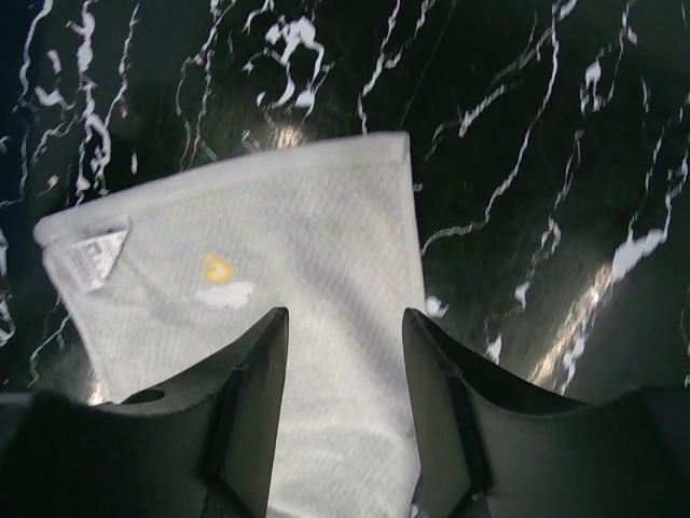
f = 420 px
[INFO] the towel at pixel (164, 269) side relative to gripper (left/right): left
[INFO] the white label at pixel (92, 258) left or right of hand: left
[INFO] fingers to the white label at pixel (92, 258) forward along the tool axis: 9.1 cm
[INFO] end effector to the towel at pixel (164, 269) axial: 8.1 cm
